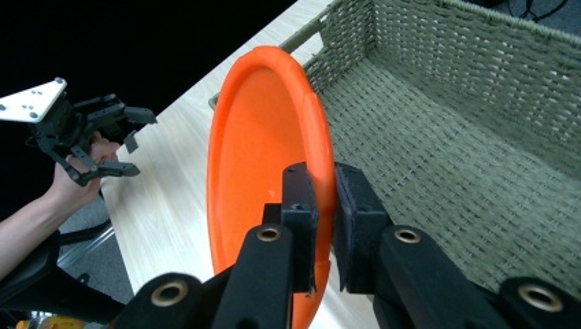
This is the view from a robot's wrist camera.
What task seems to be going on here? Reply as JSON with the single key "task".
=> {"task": "moving an orange plate into or out of a woven basket"}
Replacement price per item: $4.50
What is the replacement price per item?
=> The replacement price is $4.50 per item.
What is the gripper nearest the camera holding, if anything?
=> An orange plate
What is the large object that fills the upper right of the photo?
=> It is a greyish-green woven basket.
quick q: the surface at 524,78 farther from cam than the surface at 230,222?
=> Yes.
